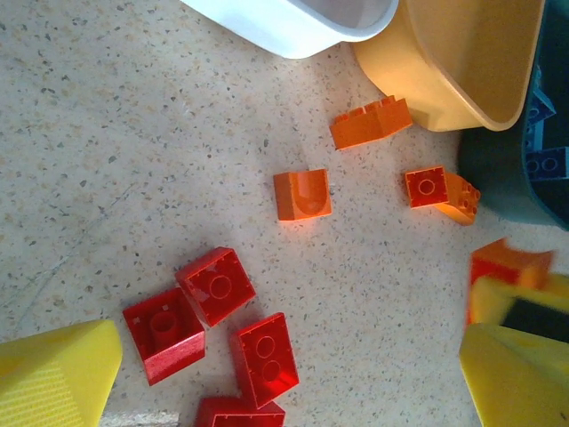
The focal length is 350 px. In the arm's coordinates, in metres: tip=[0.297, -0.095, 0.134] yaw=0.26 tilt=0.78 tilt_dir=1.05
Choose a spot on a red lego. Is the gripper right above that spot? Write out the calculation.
Red lego: pixel (166, 329)
Where the gripper would land: (166, 282)
Error right in the picture ~ -0.004 m
Error up in the picture ~ -0.022 m
Picture right, in the arm's axes = (cos(yaw), sin(yaw)) = (cos(0.26), sin(0.26)) = (0.966, 0.257)
Picture up, in the arm's axes = (-sin(yaw), cos(yaw)) = (-0.257, 0.966)
Move = error right * picture right + error up * picture up = -0.004 * (0.966, 0.257) + (-0.022) * (-0.257, 0.966) = (0.002, -0.022) m
Goal = tip + move = (0.297, -0.095) + (0.002, -0.022) = (0.299, -0.117) m
Length of the move = sqrt(0.002**2 + (-0.022)**2) = 0.022 m
Lined up (within 0.02 m)? 0.022 >= 0.02, so no
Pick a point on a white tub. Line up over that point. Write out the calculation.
White tub: pixel (293, 28)
Where the gripper would land: (166, 282)
Error right in the picture ~ 0.051 m
Error up in the picture ~ 0.138 m
Picture right, in the arm's axes = (cos(yaw), sin(yaw)) = (cos(0.26), sin(0.26)) = (0.966, 0.257)
Picture up, in the arm's axes = (-sin(yaw), cos(yaw)) = (-0.257, 0.966)
Move = error right * picture right + error up * picture up = 0.051 * (0.966, 0.257) + 0.138 * (-0.257, 0.966) = (0.014, 0.146) m
Goal = tip + move = (0.297, -0.095) + (0.014, 0.146) = (0.311, 0.051) m
Length of the move = sqrt(0.014**2 + 0.146**2) = 0.147 m
Lined up before the move (within 0.02 m)? 0.147 >= 0.02, so no
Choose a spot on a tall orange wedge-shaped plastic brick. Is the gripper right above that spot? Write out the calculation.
Tall orange wedge-shaped plastic brick: pixel (300, 191)
Where the gripper would land: (166, 282)
Error right in the picture ~ 0.083 m
Error up in the picture ~ 0.056 m
Picture right, in the arm's axes = (cos(yaw), sin(yaw)) = (cos(0.26), sin(0.26)) = (0.966, 0.257)
Picture up, in the arm's axes = (-sin(yaw), cos(yaw)) = (-0.257, 0.966)
Move = error right * picture right + error up * picture up = 0.083 * (0.966, 0.257) + 0.056 * (-0.257, 0.966) = (0.066, 0.075) m
Goal = tip + move = (0.297, -0.095) + (0.066, 0.075) = (0.363, -0.020) m
Length of the move = sqrt(0.066**2 + 0.075**2) = 0.100 m
Lined up (within 0.02 m)? 0.100 >= 0.02, so no
